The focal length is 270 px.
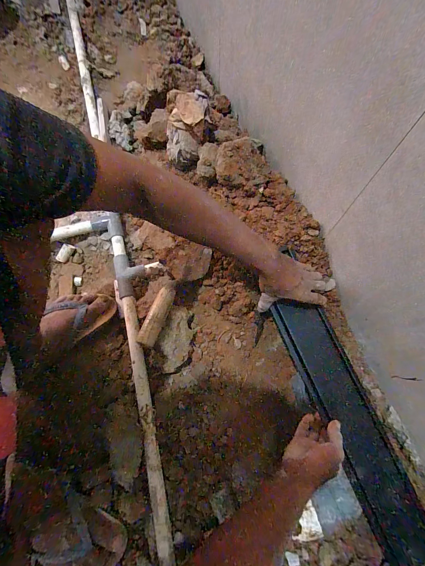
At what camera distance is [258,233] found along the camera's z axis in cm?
58.6

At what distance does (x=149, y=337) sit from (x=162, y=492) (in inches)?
10.49

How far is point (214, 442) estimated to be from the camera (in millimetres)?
511

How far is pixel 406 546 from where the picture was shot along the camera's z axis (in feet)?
1.59

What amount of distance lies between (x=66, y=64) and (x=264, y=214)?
2.844ft

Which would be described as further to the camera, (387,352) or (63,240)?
(63,240)

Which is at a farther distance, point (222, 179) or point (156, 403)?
point (222, 179)

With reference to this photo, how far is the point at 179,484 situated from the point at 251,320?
0.33m

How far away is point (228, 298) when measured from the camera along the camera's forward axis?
0.56 metres

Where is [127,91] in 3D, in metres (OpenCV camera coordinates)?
(-0.250, -0.565, 0.800)

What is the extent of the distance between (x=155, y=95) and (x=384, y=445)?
0.95 meters

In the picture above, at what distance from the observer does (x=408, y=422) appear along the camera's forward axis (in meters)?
0.53

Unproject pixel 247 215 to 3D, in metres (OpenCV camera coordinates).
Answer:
(0.078, -0.149, 0.599)

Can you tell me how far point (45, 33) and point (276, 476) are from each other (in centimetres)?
141.9

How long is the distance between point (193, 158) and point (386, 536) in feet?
2.81

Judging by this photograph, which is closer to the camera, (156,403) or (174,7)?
(156,403)

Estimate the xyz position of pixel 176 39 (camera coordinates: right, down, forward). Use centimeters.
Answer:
(-11.3, -77.0, 85.9)

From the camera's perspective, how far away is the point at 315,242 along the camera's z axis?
566 millimetres

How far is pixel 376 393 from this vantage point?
56.3cm

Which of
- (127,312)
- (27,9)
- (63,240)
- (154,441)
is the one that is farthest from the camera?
(27,9)

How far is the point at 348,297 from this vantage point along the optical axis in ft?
1.84

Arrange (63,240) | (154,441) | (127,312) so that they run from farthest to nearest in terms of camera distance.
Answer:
1. (63,240)
2. (127,312)
3. (154,441)

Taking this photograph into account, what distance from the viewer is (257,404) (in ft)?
1.75
